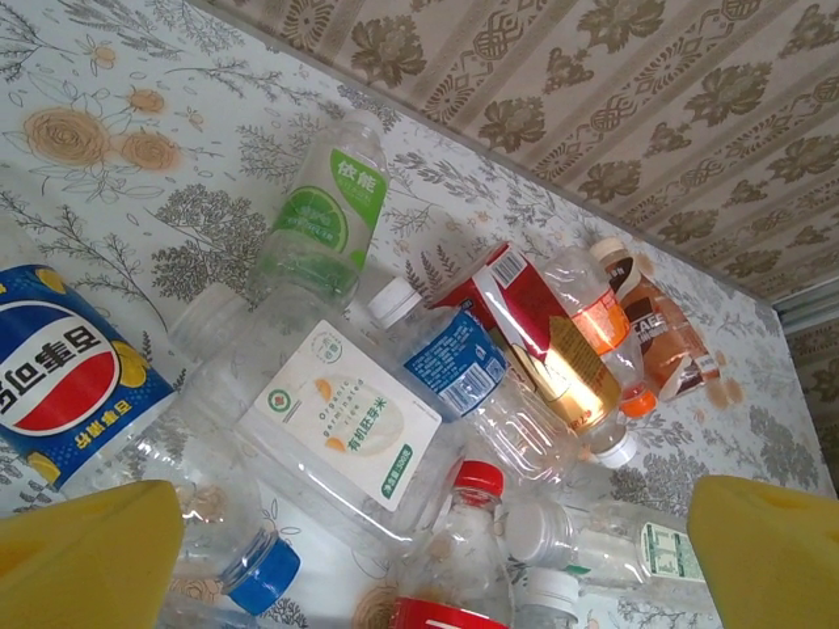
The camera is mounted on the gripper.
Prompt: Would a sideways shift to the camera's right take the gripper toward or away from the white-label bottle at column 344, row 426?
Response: away from

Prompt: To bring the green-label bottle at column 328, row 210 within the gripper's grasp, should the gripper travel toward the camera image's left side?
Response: yes

